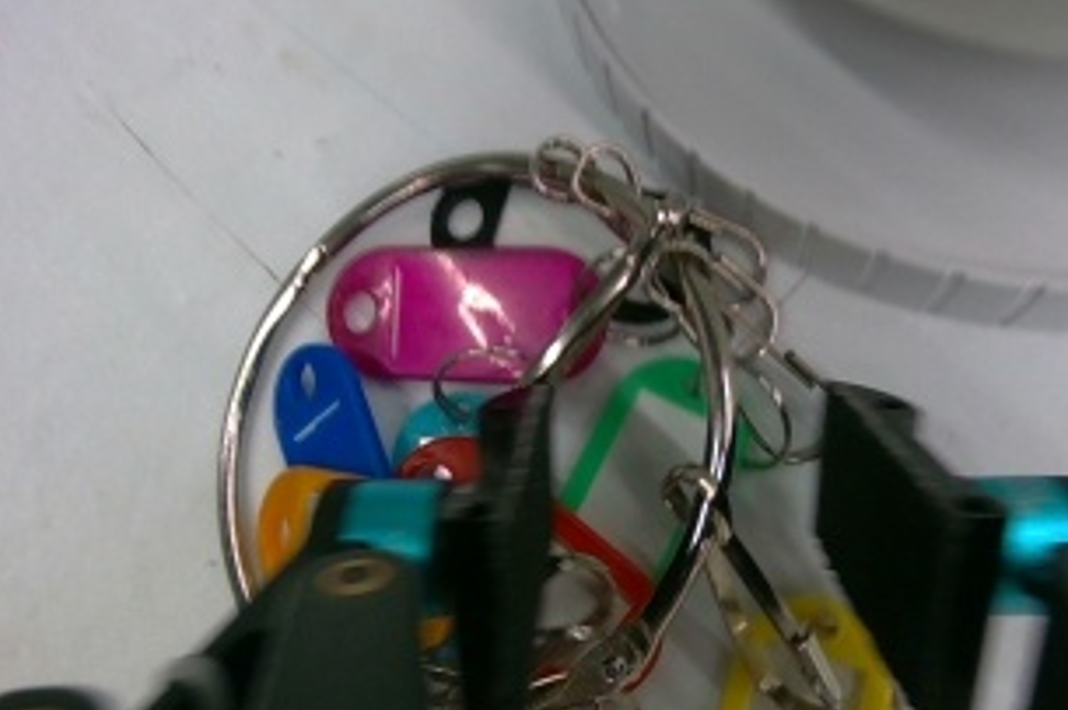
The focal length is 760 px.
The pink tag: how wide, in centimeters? I'd estimate 2.1 centimeters.
